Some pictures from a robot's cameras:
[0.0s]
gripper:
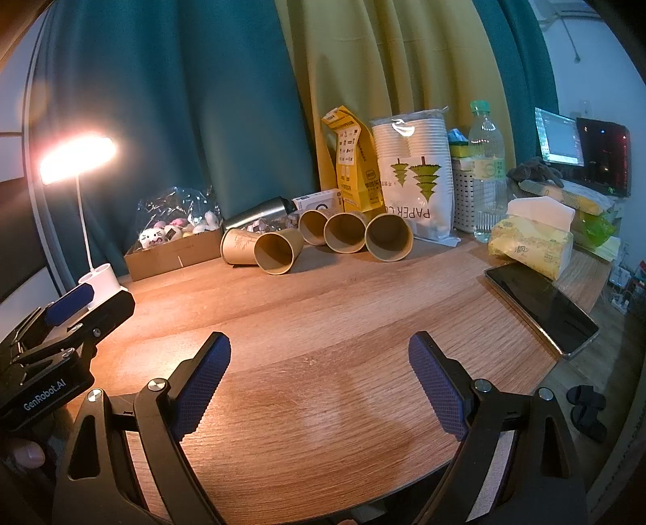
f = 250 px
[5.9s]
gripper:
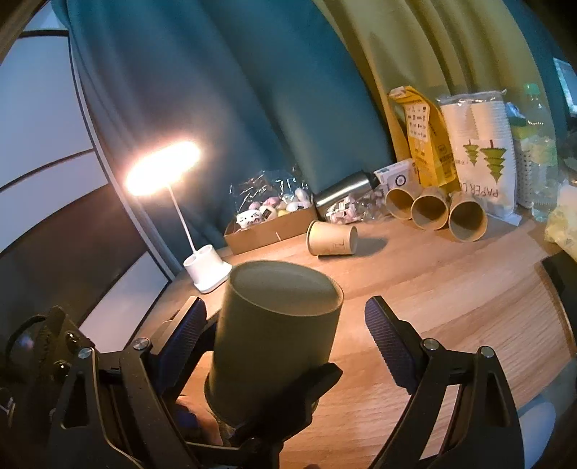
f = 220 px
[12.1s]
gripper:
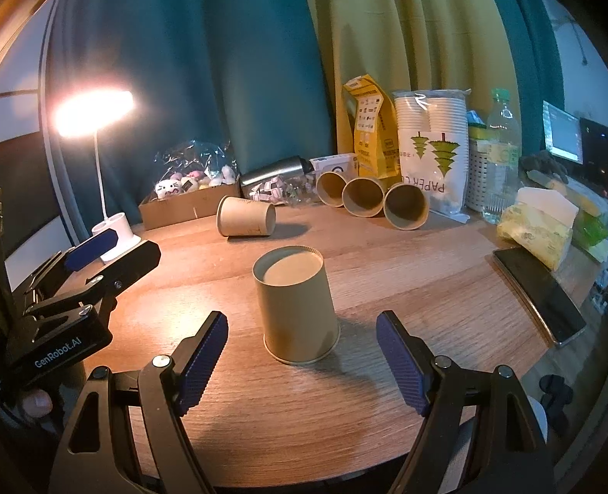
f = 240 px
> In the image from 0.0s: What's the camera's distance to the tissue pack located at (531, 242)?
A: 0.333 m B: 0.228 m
B
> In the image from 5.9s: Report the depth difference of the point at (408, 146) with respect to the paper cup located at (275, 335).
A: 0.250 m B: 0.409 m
B
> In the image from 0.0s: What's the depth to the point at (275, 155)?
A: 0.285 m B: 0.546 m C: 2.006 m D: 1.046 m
B
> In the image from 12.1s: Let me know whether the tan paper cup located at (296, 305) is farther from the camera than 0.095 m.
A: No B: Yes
B
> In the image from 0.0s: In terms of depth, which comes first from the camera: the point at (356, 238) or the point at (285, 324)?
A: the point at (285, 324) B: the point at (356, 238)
A
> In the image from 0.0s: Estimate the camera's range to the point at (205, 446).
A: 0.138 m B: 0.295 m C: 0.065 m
A
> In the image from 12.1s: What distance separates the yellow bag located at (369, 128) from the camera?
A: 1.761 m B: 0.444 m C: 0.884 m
B
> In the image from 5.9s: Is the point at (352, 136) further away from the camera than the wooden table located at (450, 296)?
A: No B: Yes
B
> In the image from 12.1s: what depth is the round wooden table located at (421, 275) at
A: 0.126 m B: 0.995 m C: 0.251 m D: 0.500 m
C
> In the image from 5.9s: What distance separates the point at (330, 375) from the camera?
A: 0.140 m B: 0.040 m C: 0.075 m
C
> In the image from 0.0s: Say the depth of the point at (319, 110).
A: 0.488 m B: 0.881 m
A
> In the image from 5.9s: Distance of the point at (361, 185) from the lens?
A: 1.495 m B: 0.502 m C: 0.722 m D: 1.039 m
B
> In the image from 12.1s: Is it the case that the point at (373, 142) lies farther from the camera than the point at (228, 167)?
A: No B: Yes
A
